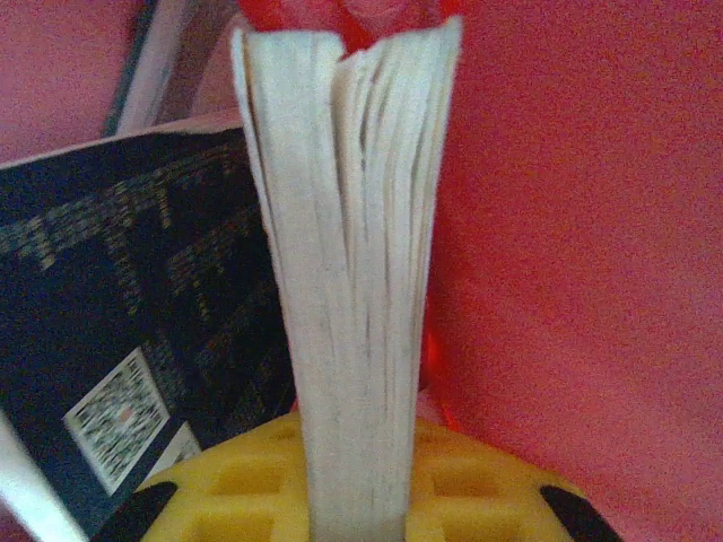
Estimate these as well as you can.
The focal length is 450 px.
Would point (277, 436) be farther from the viewpoint than point (316, 63)? (Y/N) Answer: Y.
distance camera point (475, 490)
Reply in plain English. Answer: Somewhere near 6.9 cm.
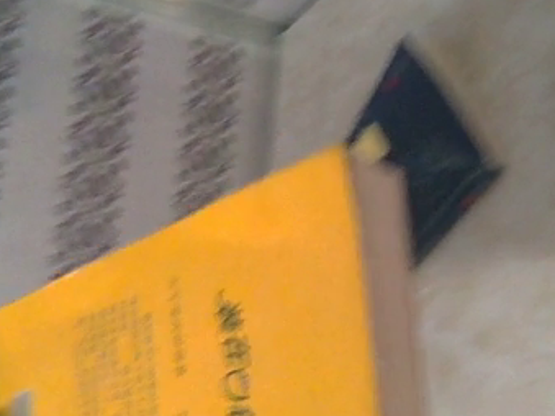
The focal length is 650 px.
Would point (234, 387) be farther from the viewpoint than point (84, 233)? (Y/N) Answer: N.
distance camera point (234, 105)
Reply in plain English. Answer: Somewhere near 87.3 cm.
